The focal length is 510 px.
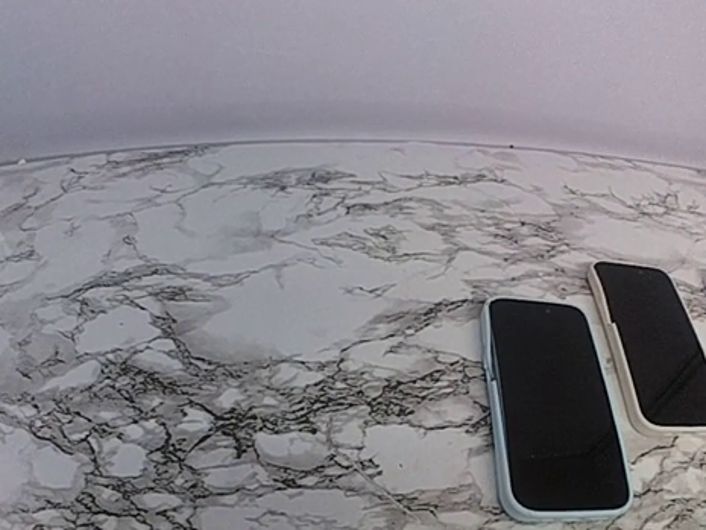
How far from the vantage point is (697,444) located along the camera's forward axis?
0.257 m

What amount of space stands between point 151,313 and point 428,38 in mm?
363

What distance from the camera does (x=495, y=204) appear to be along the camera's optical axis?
43.6 centimetres

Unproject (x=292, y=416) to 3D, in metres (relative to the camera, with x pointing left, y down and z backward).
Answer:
(0.033, 0.082, -0.270)

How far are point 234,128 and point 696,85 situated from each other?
21.26 inches

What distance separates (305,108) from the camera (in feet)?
1.689

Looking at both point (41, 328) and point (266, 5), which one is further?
point (266, 5)

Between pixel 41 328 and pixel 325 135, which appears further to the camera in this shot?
pixel 325 135

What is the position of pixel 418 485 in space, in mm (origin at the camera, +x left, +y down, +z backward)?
(-33, 111, -242)

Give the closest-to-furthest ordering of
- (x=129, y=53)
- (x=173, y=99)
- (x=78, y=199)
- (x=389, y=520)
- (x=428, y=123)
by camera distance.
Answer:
(x=389, y=520)
(x=78, y=199)
(x=129, y=53)
(x=173, y=99)
(x=428, y=123)

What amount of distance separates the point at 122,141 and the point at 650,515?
0.580m

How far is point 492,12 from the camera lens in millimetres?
455

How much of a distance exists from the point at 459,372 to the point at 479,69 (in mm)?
339

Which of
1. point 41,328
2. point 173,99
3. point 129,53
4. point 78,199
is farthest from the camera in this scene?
point 173,99

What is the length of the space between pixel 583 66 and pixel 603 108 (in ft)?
0.202

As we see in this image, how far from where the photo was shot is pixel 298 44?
471 millimetres

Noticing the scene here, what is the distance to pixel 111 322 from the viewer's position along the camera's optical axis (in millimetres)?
316

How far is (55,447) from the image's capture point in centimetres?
24.3

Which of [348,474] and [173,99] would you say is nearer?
[348,474]

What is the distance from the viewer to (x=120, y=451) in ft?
0.806

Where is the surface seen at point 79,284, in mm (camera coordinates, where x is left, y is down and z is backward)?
(201, 11, -341)

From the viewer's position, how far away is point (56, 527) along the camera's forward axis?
208mm

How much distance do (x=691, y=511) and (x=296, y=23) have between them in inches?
19.72
